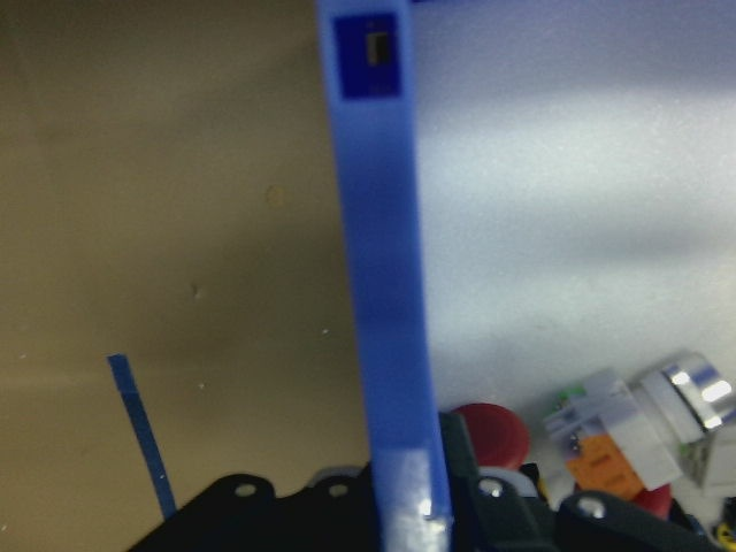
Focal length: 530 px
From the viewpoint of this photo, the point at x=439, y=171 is 198 millimeters away.
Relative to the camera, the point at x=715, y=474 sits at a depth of 212 millimeters.
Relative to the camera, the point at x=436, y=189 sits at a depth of 201 millimeters.
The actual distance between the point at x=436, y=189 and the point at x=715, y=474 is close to 160 millimeters.
